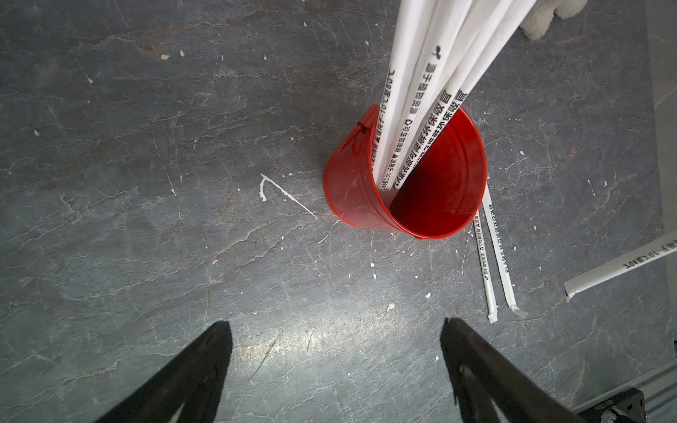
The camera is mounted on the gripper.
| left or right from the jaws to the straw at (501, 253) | Right |
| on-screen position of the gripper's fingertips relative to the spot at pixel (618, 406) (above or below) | Above |
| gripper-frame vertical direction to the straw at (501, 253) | Down |
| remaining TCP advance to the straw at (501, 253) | 199 millimeters |
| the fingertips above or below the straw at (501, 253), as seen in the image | Below |
